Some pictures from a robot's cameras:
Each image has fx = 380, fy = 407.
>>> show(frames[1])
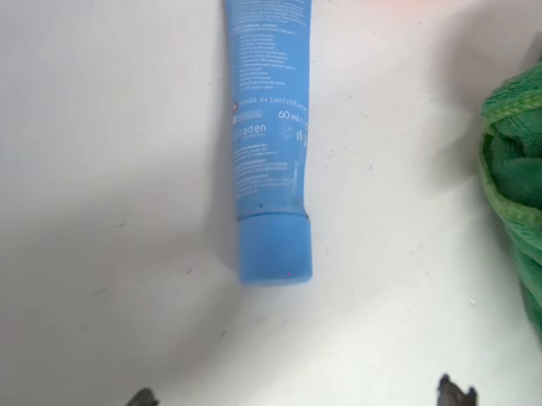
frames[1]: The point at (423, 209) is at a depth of 0.178 meters.
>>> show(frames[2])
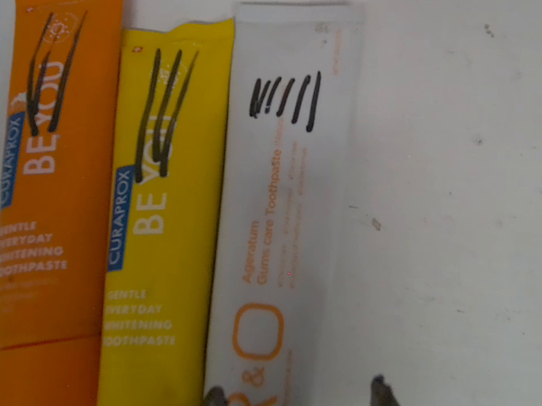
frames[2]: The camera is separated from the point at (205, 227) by 0.124 meters.
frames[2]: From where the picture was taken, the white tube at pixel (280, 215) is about 0.121 meters away.
